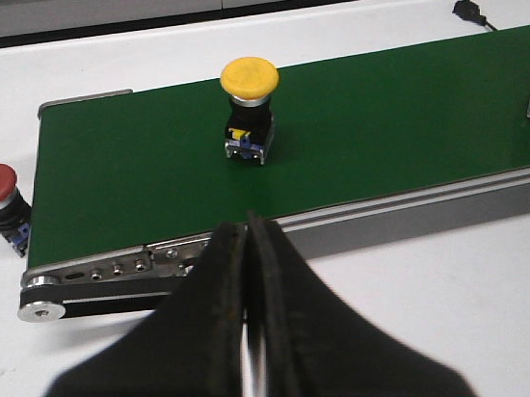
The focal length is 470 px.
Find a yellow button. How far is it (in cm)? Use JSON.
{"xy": [250, 78], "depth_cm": 29.4}
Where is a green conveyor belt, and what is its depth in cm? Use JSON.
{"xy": [134, 170], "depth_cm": 35.3}
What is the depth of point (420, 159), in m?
0.348
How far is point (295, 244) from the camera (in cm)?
35.5
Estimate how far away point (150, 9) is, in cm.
56.6
